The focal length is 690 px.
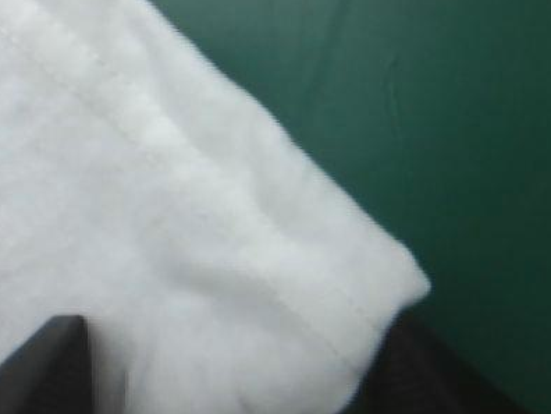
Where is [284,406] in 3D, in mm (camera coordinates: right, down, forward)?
(1, 34, 120)

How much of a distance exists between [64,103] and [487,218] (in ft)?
0.247

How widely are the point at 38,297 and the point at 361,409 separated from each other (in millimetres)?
60

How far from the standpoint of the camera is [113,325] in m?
0.118

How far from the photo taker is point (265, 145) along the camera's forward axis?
4.57 inches

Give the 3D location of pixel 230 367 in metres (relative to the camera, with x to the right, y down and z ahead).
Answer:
(-0.008, 0.027, 0.119)

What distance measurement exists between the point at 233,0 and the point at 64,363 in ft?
0.204

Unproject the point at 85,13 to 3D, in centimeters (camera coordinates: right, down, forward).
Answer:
(-3.2, -3.2, 11.2)

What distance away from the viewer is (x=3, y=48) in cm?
11.2

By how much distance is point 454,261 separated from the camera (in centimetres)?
12.4

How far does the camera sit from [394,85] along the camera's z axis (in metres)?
0.116

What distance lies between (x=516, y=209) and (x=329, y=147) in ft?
0.115

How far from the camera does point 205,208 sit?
115 mm

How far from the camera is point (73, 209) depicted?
0.115 m

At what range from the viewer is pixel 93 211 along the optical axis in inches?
4.55

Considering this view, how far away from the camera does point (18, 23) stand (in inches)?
4.40

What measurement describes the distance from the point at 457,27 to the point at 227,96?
0.040m

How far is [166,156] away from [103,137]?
11 mm
